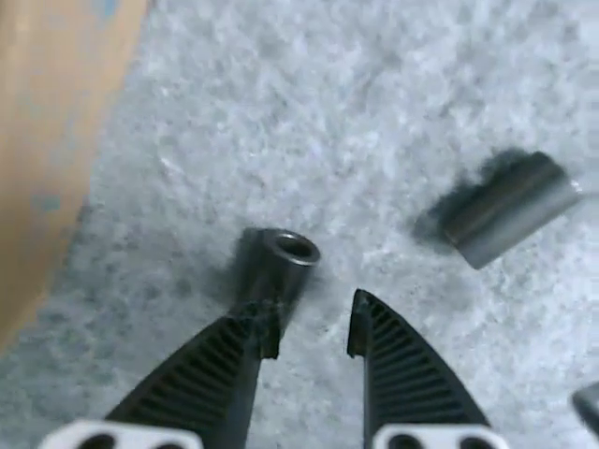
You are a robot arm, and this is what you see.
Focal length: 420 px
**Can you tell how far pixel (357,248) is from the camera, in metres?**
about 0.133m

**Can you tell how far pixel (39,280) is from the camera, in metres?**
about 0.127m

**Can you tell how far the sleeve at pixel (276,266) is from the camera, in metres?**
about 0.118m

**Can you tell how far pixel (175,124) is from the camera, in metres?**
about 0.115m

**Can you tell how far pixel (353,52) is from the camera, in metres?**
about 0.109m

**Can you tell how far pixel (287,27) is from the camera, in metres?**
about 0.106m

